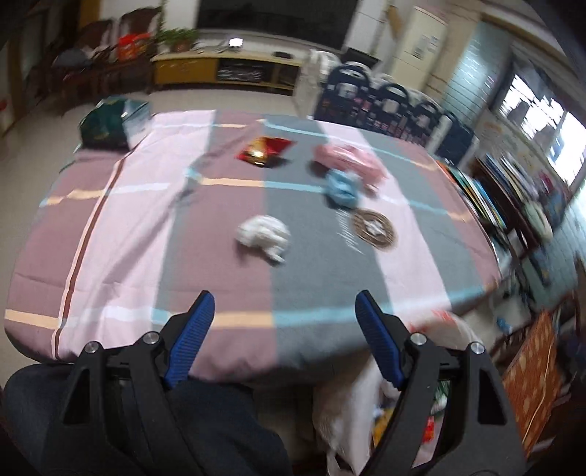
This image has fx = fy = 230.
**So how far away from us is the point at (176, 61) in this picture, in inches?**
55.9 in

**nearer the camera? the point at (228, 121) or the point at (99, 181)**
The point at (99, 181)

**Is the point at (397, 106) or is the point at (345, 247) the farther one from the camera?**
The point at (397, 106)

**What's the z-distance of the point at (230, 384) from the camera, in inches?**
7.2 in

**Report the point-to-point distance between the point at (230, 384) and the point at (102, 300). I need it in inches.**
6.2 in

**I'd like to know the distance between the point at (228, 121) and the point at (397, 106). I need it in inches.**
59.0 in

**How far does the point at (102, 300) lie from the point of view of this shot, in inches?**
6.8 in

